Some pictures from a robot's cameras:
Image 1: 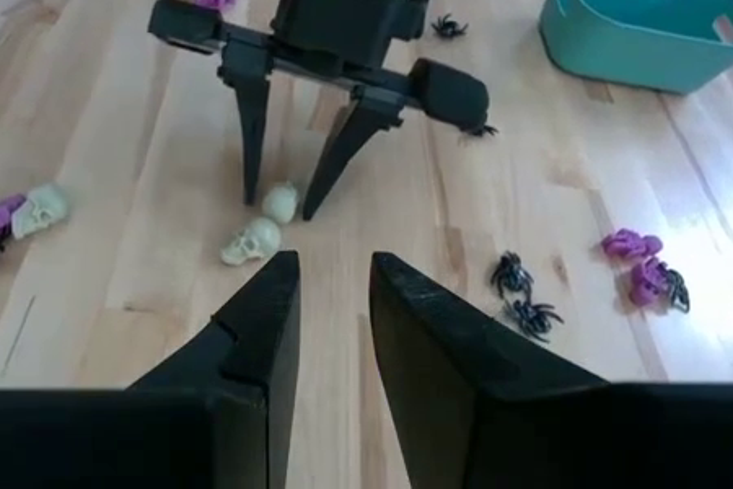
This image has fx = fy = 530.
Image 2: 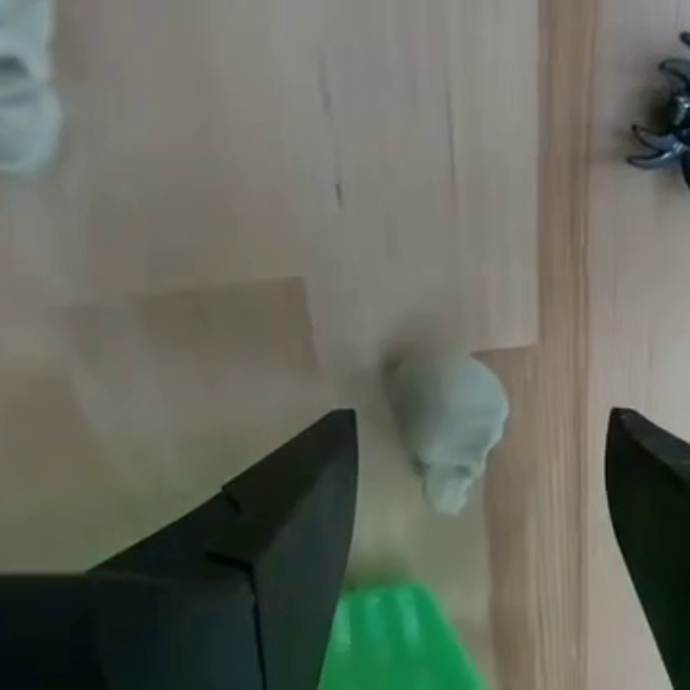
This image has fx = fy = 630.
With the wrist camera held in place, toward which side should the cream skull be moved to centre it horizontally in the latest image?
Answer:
Left.
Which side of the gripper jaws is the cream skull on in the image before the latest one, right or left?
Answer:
Left.
